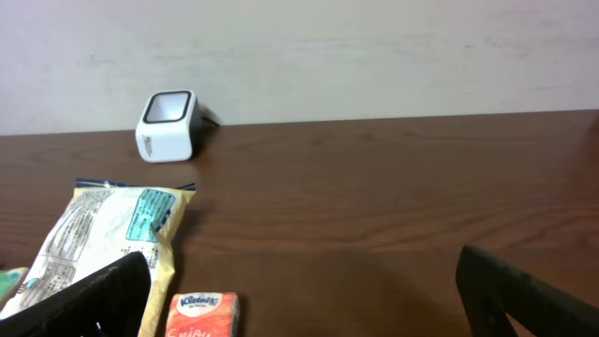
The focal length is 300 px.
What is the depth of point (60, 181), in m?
0.48
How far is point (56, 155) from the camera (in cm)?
55.6
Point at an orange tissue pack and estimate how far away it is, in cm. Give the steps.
Pixel: (202, 312)
Edge pixels: (168, 314), (238, 314)
Apparent size = 238 - 168 = 70 px
Real size: about 5.2 cm
Depth = focal length * real size / apparent size = 300 * 5.2 / 70 = 22.3 cm
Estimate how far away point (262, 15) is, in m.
0.52
